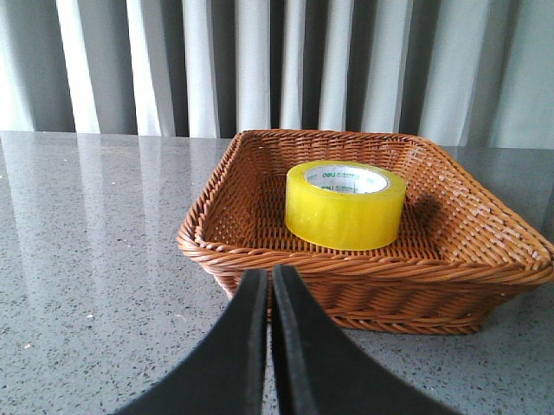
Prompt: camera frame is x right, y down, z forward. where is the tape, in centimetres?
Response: (5.6, 1.6, 36.0)

